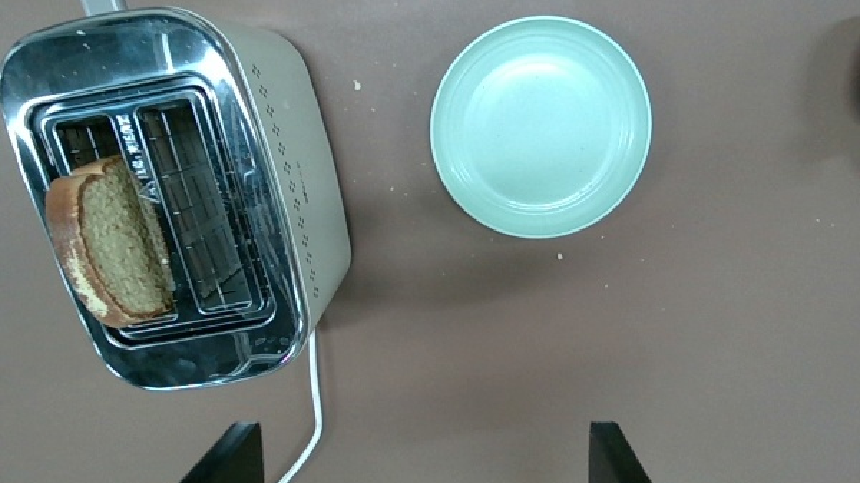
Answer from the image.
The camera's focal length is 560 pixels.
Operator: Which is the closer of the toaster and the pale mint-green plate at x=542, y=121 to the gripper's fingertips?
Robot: the toaster
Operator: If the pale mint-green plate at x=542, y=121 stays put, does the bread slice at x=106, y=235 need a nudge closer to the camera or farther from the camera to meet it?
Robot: farther
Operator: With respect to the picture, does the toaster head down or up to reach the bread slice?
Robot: down
